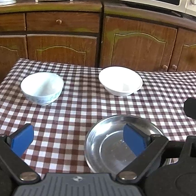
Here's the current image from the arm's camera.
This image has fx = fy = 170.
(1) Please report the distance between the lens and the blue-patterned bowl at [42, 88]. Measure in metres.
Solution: Roughly 0.541 m from the viewpoint.
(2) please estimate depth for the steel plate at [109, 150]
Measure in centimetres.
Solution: Roughly 38.6 cm from the viewpoint.
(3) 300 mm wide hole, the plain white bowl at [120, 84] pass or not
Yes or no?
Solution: Yes.
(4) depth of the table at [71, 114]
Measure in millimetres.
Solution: Maybe 487 mm.
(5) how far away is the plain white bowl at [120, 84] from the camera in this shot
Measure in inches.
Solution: It's about 23.9 in away.
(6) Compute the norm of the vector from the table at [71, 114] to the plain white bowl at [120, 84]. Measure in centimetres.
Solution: roughly 23.3 cm
